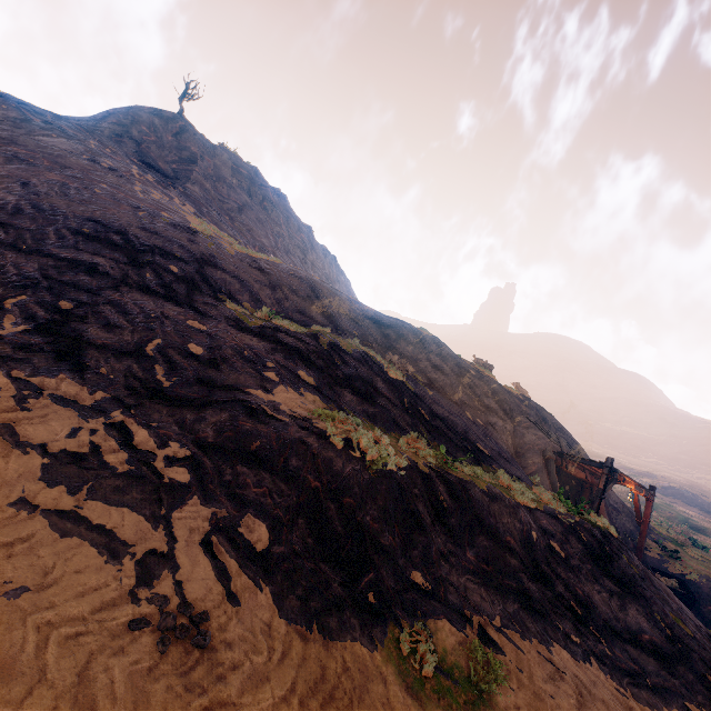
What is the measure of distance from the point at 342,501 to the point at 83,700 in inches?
134

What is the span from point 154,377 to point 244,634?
4732 millimetres

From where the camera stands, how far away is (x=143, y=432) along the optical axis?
5238 millimetres

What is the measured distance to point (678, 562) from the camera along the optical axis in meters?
17.2

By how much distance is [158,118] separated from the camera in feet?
94.0

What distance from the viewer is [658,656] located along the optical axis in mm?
6715

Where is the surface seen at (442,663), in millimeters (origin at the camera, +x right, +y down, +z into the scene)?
(1071, 3787, 4367)

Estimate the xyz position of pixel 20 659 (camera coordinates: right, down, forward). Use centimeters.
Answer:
(-237, 215, 251)

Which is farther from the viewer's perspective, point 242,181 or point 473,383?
point 242,181

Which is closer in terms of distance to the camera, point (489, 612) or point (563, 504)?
point (489, 612)

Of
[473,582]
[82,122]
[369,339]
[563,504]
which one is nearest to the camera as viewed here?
[473,582]

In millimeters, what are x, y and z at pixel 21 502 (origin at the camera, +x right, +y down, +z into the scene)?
(-3364, 1483, 3582)

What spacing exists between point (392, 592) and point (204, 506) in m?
2.85

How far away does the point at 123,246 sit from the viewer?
36.7 feet

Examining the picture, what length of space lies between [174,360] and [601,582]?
33.3 feet

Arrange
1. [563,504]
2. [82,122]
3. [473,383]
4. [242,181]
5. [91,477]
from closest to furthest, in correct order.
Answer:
[91,477], [563,504], [473,383], [82,122], [242,181]

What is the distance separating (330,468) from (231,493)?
1.53m

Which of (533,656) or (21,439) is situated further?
(533,656)

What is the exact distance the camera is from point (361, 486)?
5.75 metres

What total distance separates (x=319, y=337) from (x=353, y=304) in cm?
552

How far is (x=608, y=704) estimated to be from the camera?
16.4 feet

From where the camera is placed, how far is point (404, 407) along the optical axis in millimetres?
10469

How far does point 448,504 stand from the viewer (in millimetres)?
6820
